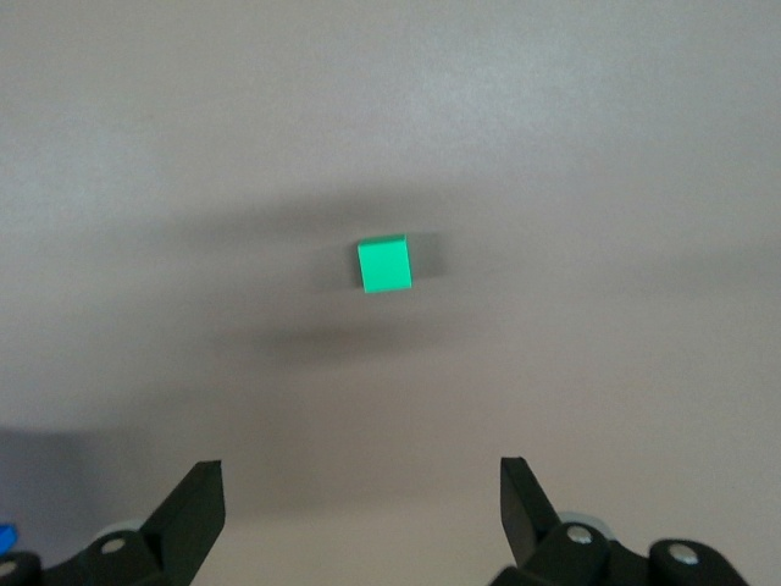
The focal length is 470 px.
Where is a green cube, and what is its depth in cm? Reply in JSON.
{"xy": [383, 256], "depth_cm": 34.8}
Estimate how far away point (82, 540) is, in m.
0.469
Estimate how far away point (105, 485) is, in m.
0.449
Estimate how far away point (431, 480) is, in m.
0.435
